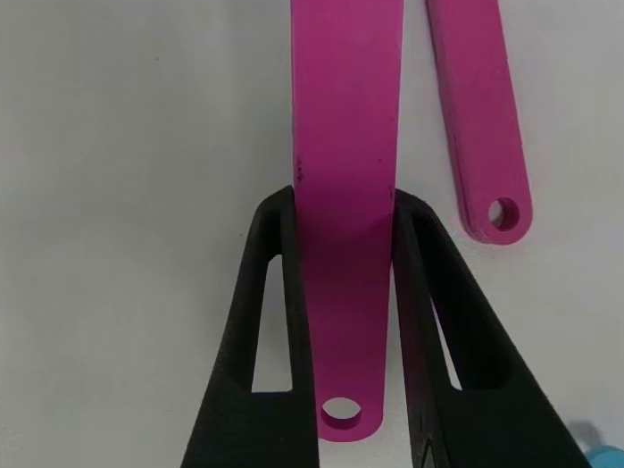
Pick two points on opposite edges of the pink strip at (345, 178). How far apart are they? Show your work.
Actual span ≈ 1.9 cm
Edge pixels: (295, 178), (395, 178)
Span in pixels = 395 - 295 = 100 px
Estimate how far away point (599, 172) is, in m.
0.168
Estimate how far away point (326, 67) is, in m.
0.103
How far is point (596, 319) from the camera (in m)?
0.168
